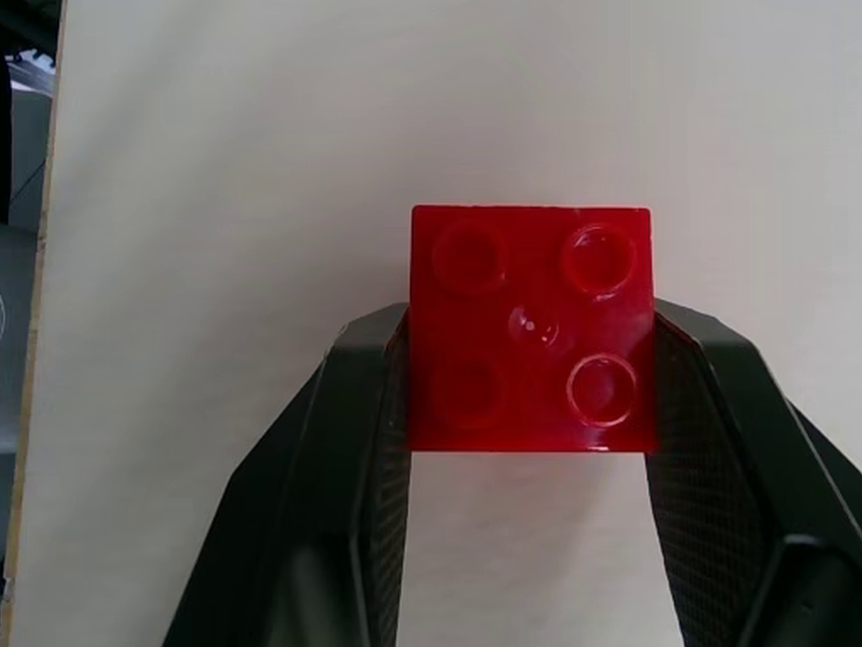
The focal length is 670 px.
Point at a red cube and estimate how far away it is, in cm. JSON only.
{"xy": [532, 327], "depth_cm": 8.4}
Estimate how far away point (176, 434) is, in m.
0.112
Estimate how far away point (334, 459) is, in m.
0.062
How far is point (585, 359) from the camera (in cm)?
8.3
